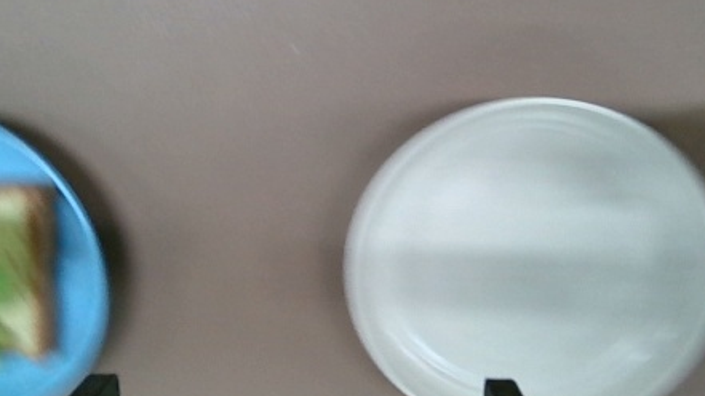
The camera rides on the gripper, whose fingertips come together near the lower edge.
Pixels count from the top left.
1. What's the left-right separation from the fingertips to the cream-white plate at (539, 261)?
12.0 cm right
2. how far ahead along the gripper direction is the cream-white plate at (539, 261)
18.5 cm
